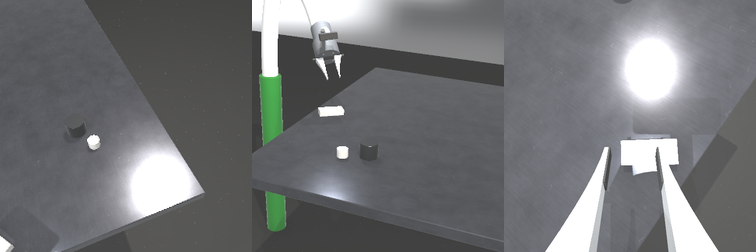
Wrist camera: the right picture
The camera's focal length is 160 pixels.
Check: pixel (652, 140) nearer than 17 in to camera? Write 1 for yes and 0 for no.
1
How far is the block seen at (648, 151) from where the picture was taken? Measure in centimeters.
23.3 cm
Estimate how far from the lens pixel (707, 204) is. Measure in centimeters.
89.2 cm
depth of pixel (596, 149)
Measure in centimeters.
26.7 cm
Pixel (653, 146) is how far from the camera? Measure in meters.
0.233 m
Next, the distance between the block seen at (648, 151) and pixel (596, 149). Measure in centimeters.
9.1 cm
